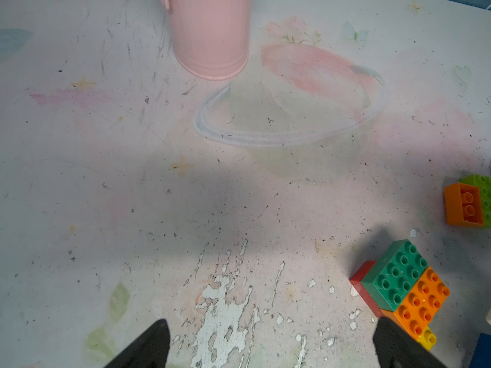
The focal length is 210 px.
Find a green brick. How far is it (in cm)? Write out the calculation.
Location: (395, 273)
Edge pixels: (373, 300), (416, 249)
Apparent span = √((416 − 373)² + (300 − 249)²) = 67 px
Actual span ≈ 6.5 cm
Depth = focal length × actual span / apparent span = 210 × 6.5 / 67 = 20.4 cm
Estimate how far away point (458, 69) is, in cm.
35.3
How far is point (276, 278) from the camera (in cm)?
22.2
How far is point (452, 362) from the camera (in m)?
0.24
